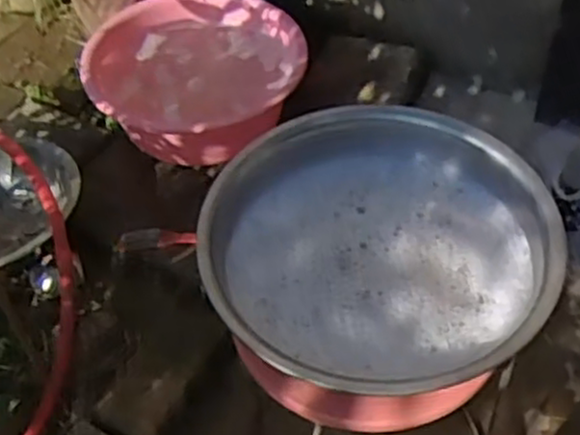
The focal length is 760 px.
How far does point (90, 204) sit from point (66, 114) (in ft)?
0.912

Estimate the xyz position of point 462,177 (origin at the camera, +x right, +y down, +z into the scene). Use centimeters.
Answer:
(19.7, -4.6, 86.9)

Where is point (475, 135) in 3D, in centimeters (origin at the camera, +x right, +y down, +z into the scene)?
(20.6, -9.1, 84.4)

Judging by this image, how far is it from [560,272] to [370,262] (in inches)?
7.55

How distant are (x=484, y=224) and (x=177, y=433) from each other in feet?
1.908

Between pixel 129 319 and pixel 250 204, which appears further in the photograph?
pixel 129 319

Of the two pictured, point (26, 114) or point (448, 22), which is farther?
point (26, 114)

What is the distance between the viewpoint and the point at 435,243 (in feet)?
2.674

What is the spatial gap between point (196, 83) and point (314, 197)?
0.784 metres

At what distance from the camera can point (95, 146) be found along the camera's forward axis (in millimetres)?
1568

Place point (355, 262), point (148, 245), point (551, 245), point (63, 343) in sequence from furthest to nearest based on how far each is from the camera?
point (148, 245) → point (63, 343) → point (355, 262) → point (551, 245)

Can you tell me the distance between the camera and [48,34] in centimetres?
182.2

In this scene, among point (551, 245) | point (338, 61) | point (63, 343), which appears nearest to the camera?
point (551, 245)

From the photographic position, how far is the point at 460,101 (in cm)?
162.5

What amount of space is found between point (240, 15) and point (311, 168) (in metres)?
0.895

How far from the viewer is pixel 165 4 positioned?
1648 millimetres

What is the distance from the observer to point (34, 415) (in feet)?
3.899

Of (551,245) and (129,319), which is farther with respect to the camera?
(129,319)

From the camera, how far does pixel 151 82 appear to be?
5.135 ft

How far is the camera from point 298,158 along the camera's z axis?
2.854 feet

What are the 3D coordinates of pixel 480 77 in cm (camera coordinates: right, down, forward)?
(39.9, -29.4, 159.3)

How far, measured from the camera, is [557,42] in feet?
4.630

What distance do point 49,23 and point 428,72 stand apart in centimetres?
91.7
